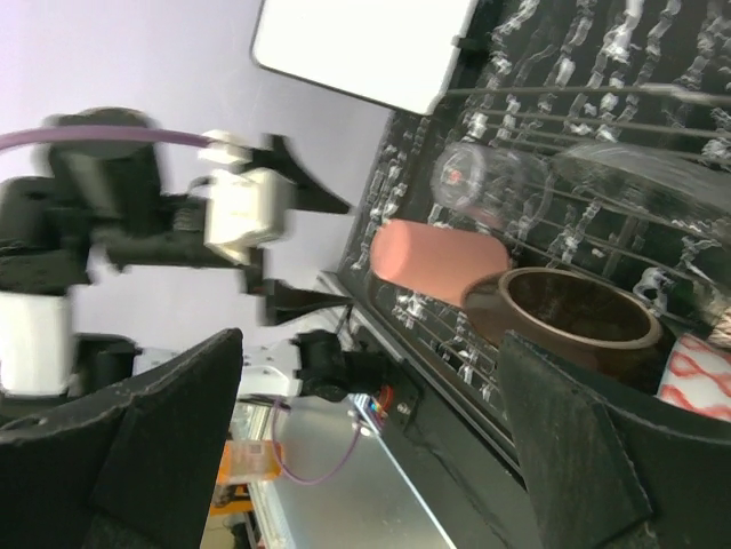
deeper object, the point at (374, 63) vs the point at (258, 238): point at (374, 63)
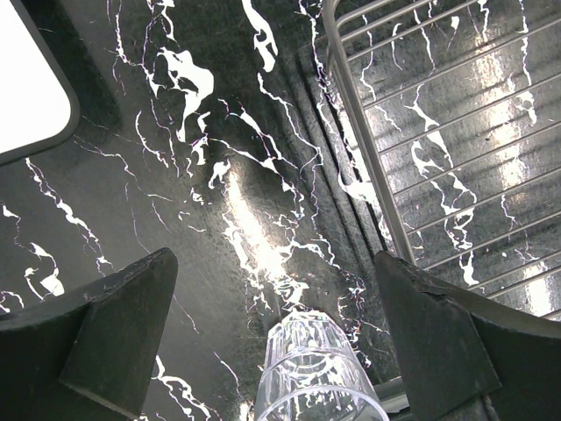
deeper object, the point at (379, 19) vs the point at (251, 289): point at (251, 289)
